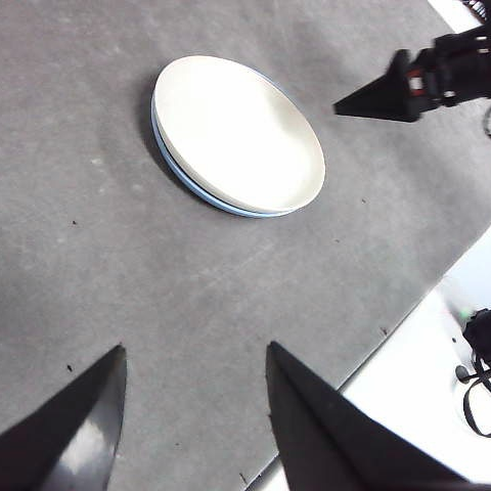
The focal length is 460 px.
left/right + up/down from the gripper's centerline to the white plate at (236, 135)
4 cm right, then 1 cm up

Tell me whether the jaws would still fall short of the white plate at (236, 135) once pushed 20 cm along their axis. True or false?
True

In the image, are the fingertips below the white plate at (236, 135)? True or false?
True

